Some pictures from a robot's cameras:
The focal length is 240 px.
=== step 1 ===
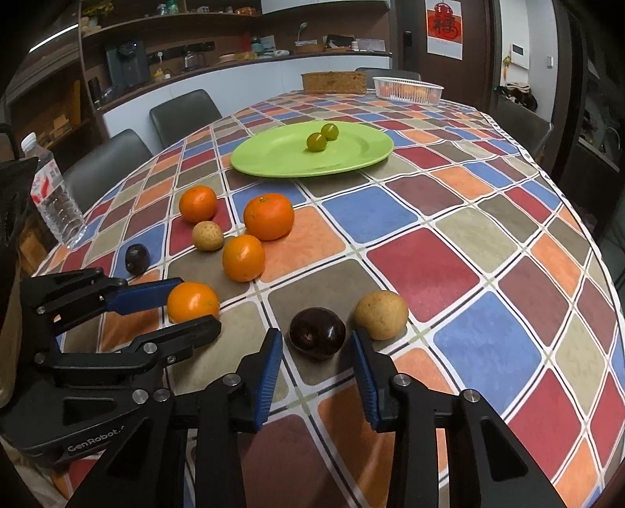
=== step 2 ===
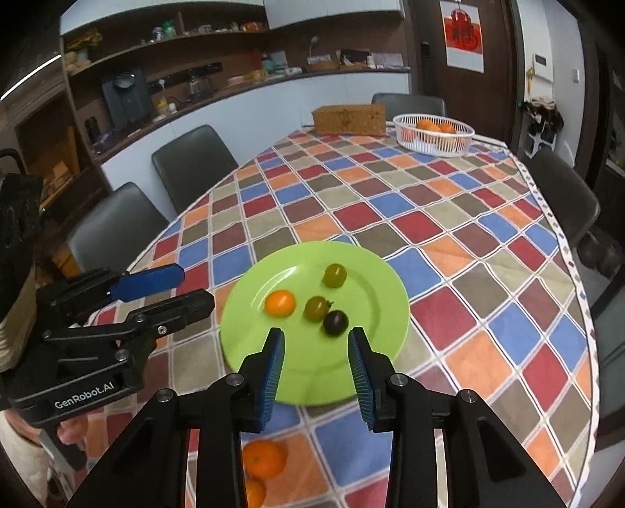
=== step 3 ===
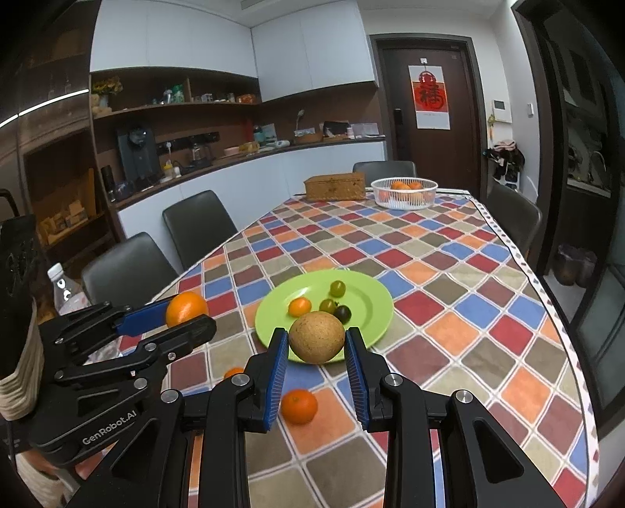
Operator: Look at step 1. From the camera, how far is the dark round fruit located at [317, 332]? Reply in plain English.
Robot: Its depth is about 110 mm.
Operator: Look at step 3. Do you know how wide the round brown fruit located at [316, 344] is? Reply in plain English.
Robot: About 27 mm, judging by the image.
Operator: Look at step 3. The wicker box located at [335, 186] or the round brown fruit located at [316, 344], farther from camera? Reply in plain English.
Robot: My answer is the wicker box.
